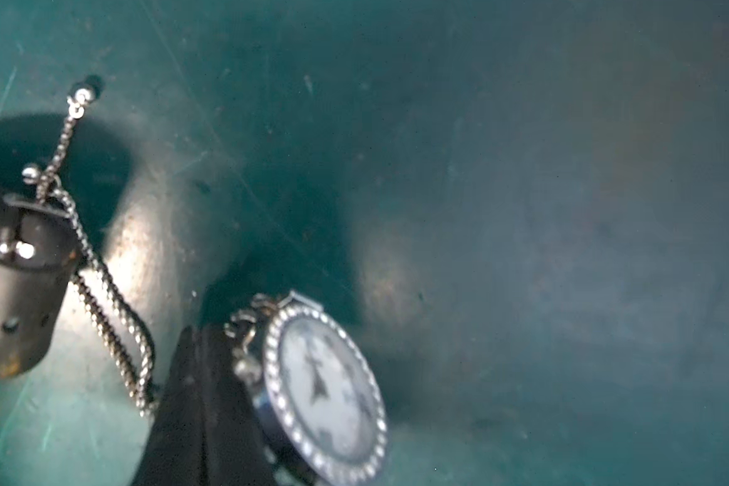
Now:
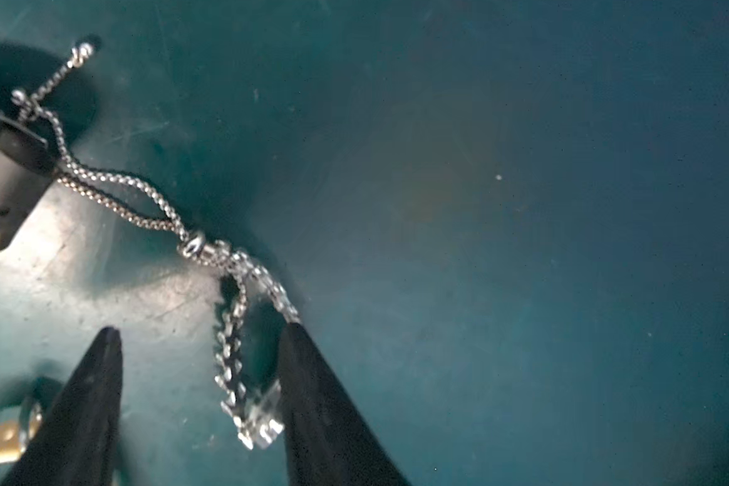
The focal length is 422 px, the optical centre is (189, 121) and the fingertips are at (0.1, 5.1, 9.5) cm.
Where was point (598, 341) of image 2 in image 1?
out of view
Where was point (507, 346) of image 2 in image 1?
out of view
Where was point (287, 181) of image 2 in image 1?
[388, 182]
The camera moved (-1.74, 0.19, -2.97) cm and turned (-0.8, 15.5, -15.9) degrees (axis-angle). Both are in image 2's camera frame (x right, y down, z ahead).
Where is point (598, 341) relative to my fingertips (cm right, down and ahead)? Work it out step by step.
Same point in image 1: out of view, so can't triangulate
Depth by eye ≈ 14.9 cm
Right of the camera ≈ 14.5 cm
Down from the camera ≈ 7.3 cm
Offset = (right, down, depth) − fingertips = (14.5, 7.3, 14.9) − (0.1, 5.1, 9.5) = (14.4, 2.2, 5.4) cm
Between the fingers? no
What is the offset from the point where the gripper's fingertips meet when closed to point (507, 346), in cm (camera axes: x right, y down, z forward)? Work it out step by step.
Same point in image 1: out of view, so can't triangulate
Depth by eye ≈ 14.5 cm
Right of the camera ≈ 11.0 cm
Down from the camera ≈ 7.2 cm
Offset = (right, down, depth) − fingertips = (11.0, 7.2, 14.5) − (0.1, 5.1, 9.5) = (10.9, 2.1, 5.0) cm
Between the fingers? no
